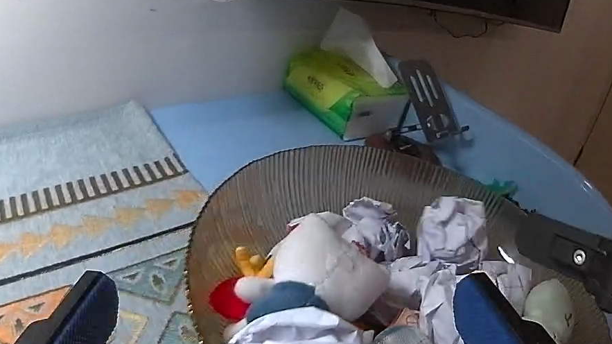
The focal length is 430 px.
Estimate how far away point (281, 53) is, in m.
0.521
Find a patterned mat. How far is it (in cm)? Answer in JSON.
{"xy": [10, 247], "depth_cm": 25.3}
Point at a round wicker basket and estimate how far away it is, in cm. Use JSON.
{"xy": [217, 220], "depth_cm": 22.9}
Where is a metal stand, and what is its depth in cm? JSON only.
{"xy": [429, 109], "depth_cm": 41.6}
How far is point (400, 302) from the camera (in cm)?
22.7
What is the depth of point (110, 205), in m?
0.313
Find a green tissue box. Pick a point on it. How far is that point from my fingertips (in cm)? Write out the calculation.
Where the fingertips would meet: at (280, 265), depth ~ 13.1 cm
Green tissue box: at (342, 95), depth ~ 45.8 cm
Forward = object depth - fingertip depth = 45.8 - 13.1 = 32.7 cm
Right of the fingertips ~ 6.7 cm
Down from the fingertips ~ -9.9 cm
Distance = sqrt(forward**2 + right**2 + down**2) = sqrt(32.7**2 + 6.7**2 + (-9.9)**2) = 34.8 cm
